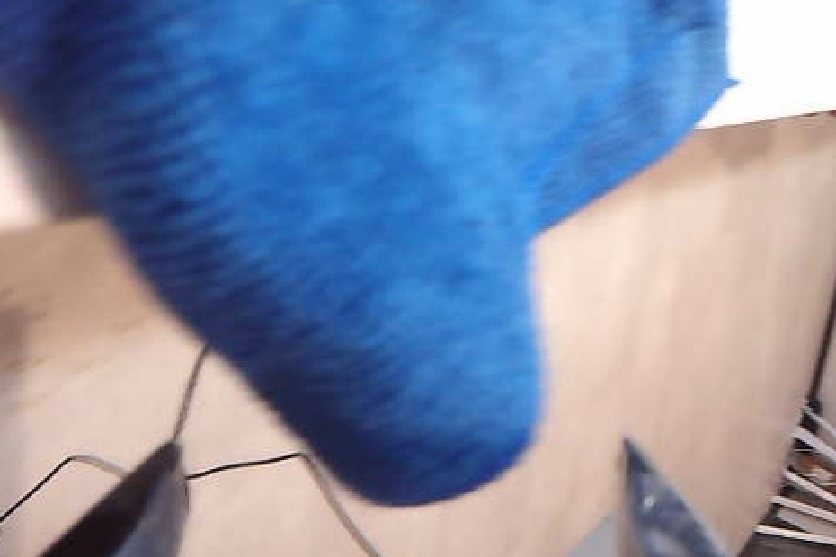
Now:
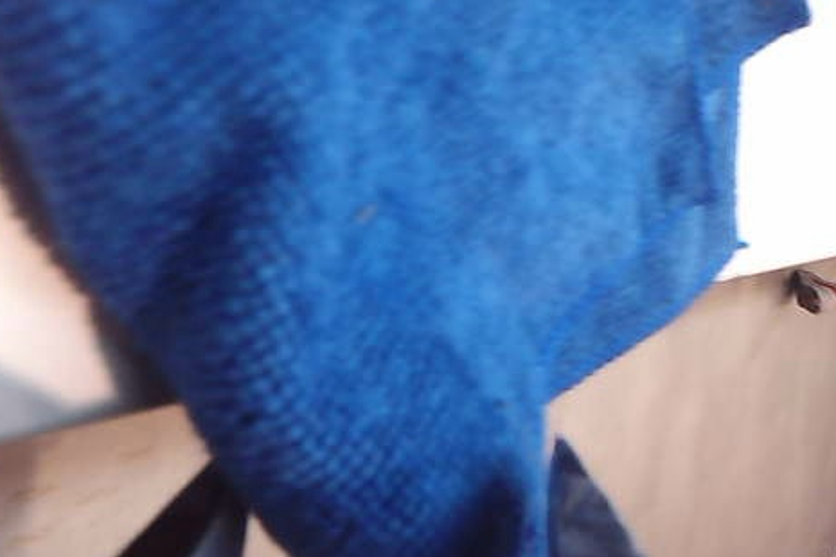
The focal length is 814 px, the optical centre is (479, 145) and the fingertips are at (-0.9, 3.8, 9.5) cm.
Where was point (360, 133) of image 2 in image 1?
out of view
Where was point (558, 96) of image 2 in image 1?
out of view
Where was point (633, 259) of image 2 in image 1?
[623, 87]
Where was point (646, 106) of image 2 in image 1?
out of view
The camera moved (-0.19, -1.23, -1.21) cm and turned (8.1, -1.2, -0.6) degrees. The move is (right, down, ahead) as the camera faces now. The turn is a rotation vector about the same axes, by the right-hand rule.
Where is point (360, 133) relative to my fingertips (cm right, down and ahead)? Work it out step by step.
Same point in image 1: out of view, so can't triangulate
Depth ~ 9.5 cm
Right of the camera = (x - centre x) * depth / focal length = (360 - 479) * 9.5 / 814 = -1.4 cm
Down from the camera = (y - centre y) * depth / focal length = (133 - 145) * 9.5 / 814 = -0.1 cm
From the fingertips = (right, down, depth) - fingertips = (-1.4, -0.1, 9.5) - (-0.9, 3.8, 9.5) = (-0.5, -3.9, 0.0) cm
Is that point where the fingertips would close? no
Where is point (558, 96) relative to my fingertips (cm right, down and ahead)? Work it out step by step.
Same point in image 1: out of view, so can't triangulate
Depth ~ 13.4 cm
Right of the camera = (x - centre x) * depth / focal length = (558 - 479) * 13.4 / 814 = 1.3 cm
Down from the camera = (y - centre y) * depth / focal length = (96 - 145) * 13.4 / 814 = -0.8 cm
From the fingertips = (right, down, depth) - fingertips = (1.3, -0.8, 13.4) - (-0.9, 3.8, 9.5) = (2.2, -4.6, 3.9) cm
Is that point where the fingertips would close? no
